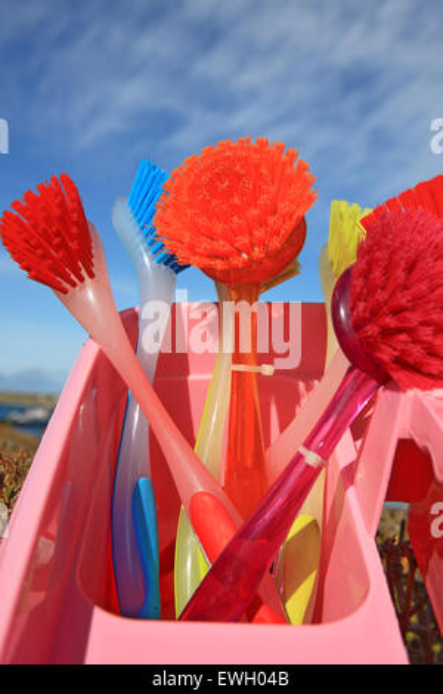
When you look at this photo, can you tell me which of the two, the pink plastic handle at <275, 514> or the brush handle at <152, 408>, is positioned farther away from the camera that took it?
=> the brush handle
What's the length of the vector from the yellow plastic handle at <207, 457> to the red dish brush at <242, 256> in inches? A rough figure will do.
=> about 4 inches
